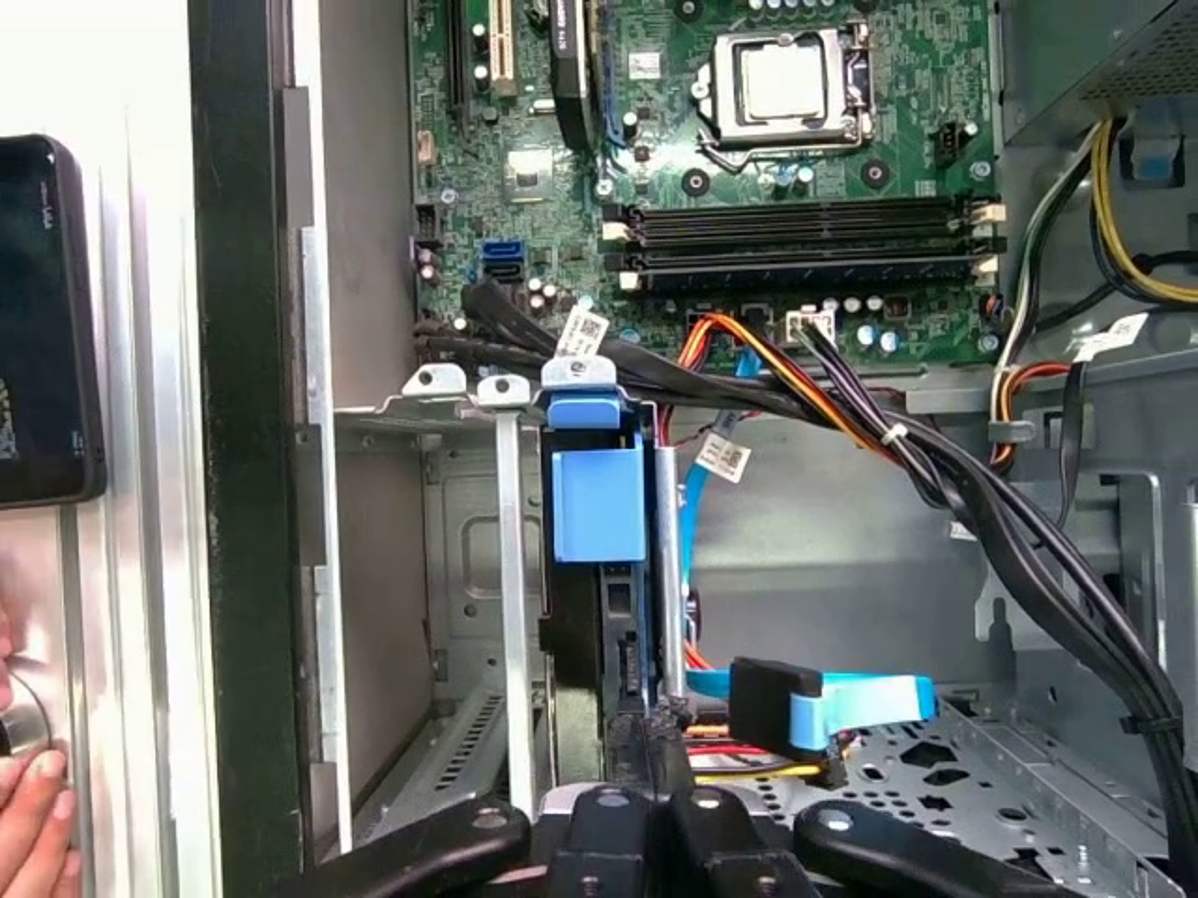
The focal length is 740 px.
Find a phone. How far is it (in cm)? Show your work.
Pixel: (38, 318)
Endpoints: (53, 141), (53, 504)
Size in the image = 504 - 141 = 363 px
Real size ≈ 16.4 cm
Distance = focal length × real size / size in the image = 740 × 16.4 / 363 = 33.4 cm
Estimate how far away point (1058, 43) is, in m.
0.275
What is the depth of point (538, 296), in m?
0.306
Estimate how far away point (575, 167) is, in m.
0.314
